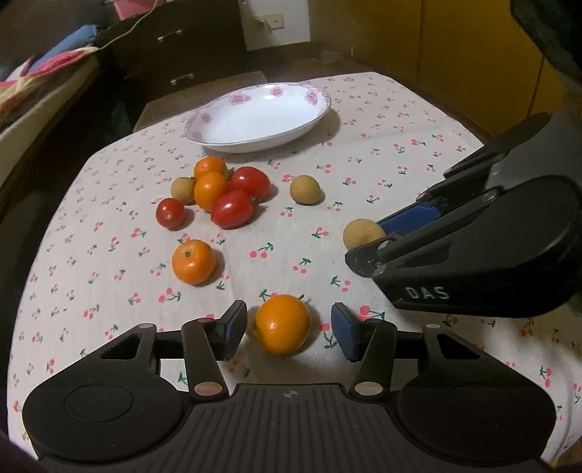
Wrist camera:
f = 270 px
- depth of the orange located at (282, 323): 0.137 m
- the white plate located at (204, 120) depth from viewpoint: 0.335 m
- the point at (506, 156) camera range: 0.098 m
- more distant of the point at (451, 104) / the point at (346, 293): the point at (451, 104)
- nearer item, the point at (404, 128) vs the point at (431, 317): the point at (431, 317)
